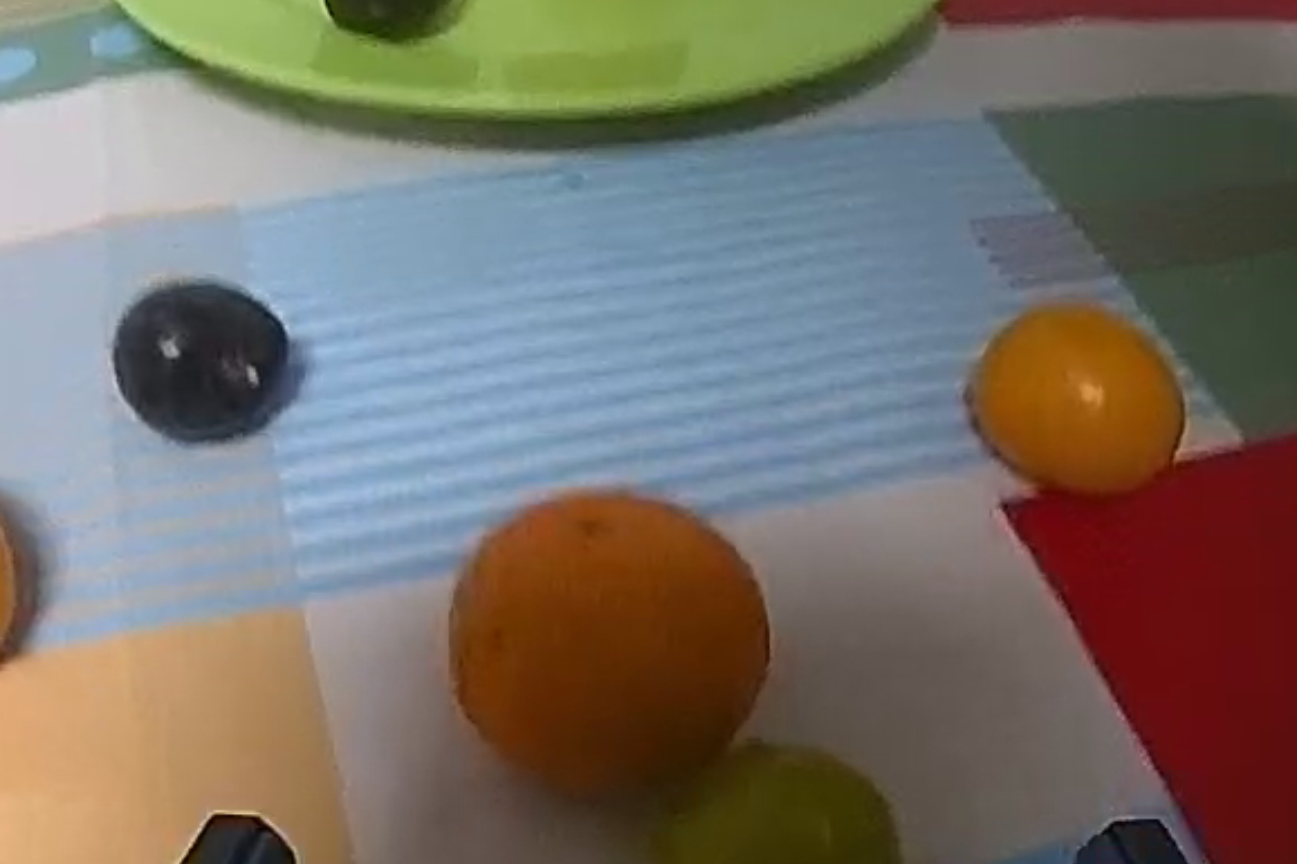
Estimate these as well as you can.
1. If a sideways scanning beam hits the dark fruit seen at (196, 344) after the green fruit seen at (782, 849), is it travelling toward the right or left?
left
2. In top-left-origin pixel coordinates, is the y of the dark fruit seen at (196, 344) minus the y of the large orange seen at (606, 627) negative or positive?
negative
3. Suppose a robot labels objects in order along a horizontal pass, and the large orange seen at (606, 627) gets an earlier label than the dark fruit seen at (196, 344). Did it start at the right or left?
right
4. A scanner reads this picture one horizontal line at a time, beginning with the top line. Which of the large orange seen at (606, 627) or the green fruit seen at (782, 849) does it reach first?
the large orange
